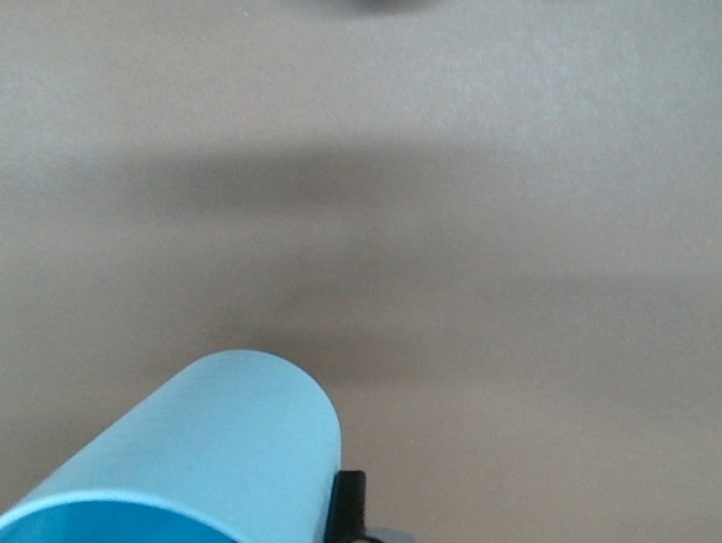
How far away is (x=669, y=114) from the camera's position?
0.267 metres

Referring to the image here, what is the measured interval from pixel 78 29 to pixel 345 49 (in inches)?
5.07

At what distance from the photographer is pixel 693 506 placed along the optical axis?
31.1cm

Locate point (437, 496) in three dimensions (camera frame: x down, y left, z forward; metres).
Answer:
(0.125, -0.043, 0.326)

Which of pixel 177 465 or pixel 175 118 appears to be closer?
pixel 177 465

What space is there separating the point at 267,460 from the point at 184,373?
46 mm

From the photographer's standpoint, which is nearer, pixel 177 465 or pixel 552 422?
pixel 177 465

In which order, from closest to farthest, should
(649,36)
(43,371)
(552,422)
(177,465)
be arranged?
(177,465)
(649,36)
(552,422)
(43,371)

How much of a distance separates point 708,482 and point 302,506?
27.8cm

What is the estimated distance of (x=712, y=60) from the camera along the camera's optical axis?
260 millimetres

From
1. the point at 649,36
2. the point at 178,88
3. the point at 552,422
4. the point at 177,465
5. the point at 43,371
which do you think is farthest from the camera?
the point at 43,371

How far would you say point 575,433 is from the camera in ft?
1.012

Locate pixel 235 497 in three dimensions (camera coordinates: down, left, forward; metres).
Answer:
(0.042, 0.023, 0.108)

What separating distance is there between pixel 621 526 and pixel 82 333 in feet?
1.031

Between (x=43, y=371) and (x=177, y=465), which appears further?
(x=43, y=371)

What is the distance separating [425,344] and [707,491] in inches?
6.76

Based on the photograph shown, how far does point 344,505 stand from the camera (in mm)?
137

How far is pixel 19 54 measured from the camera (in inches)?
11.48

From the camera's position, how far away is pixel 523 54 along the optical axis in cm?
26.8

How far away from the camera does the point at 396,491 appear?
328mm

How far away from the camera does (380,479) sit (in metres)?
0.327

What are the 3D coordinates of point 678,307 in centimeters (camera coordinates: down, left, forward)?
(1.8, -15.6, 28.7)

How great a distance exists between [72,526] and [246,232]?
0.178m
